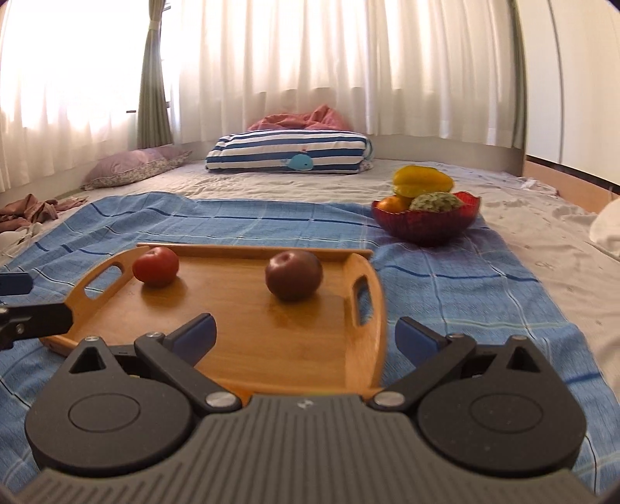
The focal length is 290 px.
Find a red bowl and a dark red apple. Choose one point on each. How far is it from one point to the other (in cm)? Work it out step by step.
Red bowl: at (426, 220), depth ≈ 44.5 cm
Dark red apple: at (294, 274), depth ≈ 30.5 cm
Difference across the image ≈ 22.1 cm
Depth difference = 44.5 - 30.5 = 14.0 cm
Total distance = √(difference across the image² + depth difference²) = √(22.1² + 14.0²) = 26.2 cm
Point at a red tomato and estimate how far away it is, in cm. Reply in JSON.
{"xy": [155, 266], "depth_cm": 32.9}
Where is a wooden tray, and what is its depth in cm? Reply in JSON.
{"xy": [271, 337], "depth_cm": 26.6}
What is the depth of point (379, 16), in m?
1.208
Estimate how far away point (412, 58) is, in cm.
129.6
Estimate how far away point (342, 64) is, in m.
1.407
